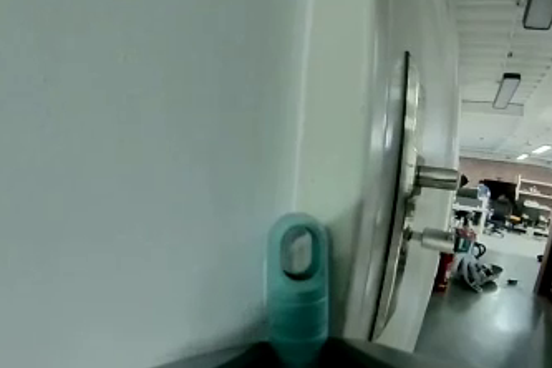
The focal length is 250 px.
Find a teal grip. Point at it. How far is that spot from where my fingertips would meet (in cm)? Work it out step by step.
Where the fingertips would meet: pixel (316, 332), depth ~ 11.0 cm
Teal grip: pixel (295, 262), depth ~ 10.1 cm
Forward = object depth - fingertip depth = 10.1 - 11.0 = -0.9 cm
Right of the fingertips ~ -0.9 cm
Down from the fingertips ~ -3.5 cm
Total distance = sqrt(forward**2 + right**2 + down**2) = sqrt((-0.9)**2 + (-0.9)**2 + (-3.5)**2) = 3.7 cm
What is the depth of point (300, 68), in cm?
9.2
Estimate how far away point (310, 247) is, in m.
0.101
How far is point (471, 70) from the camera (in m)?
2.483
